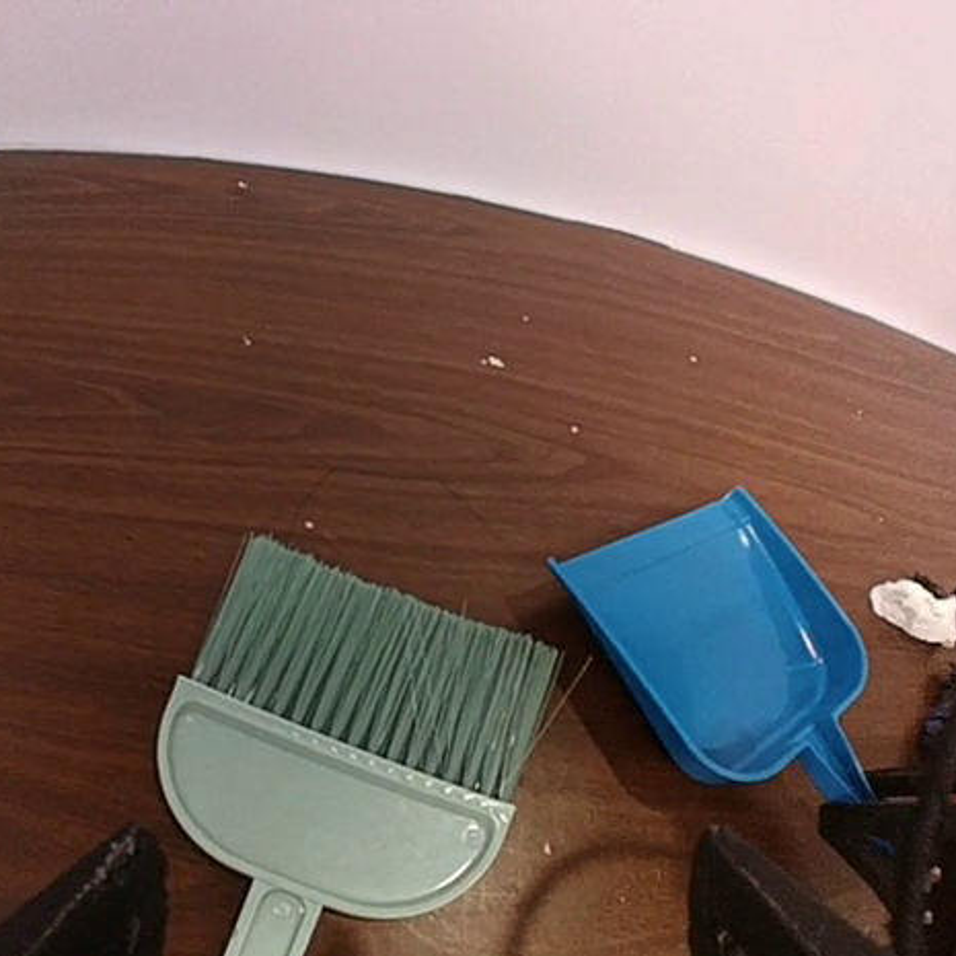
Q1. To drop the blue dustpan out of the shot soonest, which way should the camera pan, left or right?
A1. Left

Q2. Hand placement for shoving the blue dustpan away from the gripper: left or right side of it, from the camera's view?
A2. Left

